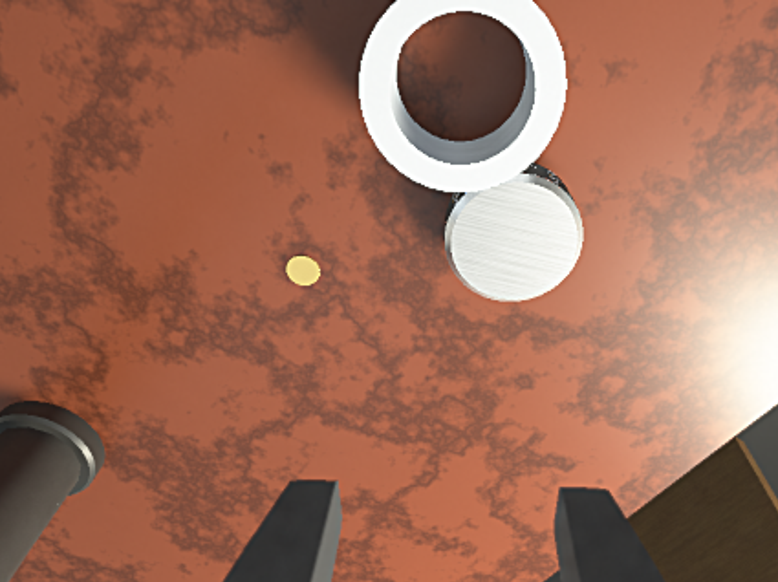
Query: Check whether the end effector's approach axis comes within 5 cm of the roll of tape at <464, 156>.
Result: yep
Query: Check whether the end effector's approach axis comes within 4.4 cm of the can at <513, 237>.
Result: nope
Query: Along the gripper's pointing direction, would the roll of tape at <464, 156> lie beyond a 20 cm advance?
Result: yep
Query: Question for the scene: gripper goes 70 cm ahead in its facing direction — is the can at <513, 237> still beyond it?
Result: nope
Query: Looking at this frame, should the TCP go left to align with the coin at <302, 269>?
Result: yep
Query: Tell me whether the spot at pixel <522, 354> is left or right of the end effector.
Result: right
